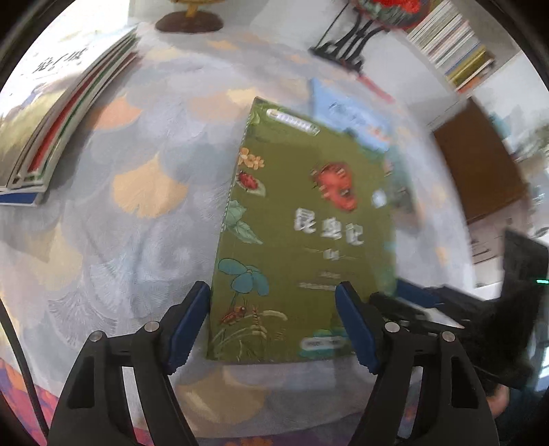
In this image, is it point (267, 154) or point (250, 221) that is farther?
point (267, 154)

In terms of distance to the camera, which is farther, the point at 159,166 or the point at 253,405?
the point at 159,166

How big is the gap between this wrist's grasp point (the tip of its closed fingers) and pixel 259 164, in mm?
80

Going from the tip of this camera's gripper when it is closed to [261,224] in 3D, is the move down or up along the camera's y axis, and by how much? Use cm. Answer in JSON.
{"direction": "up", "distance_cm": 3.7}

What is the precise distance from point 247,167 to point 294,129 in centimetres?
6.5

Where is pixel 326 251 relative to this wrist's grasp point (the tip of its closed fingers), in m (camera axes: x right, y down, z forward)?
(0.037, -0.018, 0.008)

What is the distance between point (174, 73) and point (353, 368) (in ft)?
1.011

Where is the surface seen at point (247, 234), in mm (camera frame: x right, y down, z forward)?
(-14, 4, 123)

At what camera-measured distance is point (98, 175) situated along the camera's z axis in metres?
0.100

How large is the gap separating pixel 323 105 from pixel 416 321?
0.786ft

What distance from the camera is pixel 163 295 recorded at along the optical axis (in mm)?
98

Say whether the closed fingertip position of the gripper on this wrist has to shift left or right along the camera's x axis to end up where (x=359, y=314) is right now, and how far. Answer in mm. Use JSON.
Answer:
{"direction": "right", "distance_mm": 36}

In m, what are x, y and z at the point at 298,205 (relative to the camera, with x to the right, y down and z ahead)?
(0.018, -0.015, 0.143)

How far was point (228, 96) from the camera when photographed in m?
0.167

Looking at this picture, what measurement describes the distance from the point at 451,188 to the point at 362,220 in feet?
1.443

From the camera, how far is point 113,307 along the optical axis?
0.083m

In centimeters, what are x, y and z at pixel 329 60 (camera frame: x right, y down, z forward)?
(12.6, -36.6, 34.2)

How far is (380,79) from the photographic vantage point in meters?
0.406

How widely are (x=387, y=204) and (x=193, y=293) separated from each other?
0.612ft

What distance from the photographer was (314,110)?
0.676 ft

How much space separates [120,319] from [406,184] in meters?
0.314

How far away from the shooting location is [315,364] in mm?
116

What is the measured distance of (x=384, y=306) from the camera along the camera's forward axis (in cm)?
12.9

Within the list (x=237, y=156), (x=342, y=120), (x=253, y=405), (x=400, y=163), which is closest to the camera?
(x=253, y=405)

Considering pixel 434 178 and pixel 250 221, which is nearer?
pixel 250 221

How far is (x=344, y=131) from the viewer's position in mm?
208

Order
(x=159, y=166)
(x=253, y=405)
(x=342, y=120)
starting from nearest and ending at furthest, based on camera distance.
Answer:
(x=253, y=405), (x=159, y=166), (x=342, y=120)
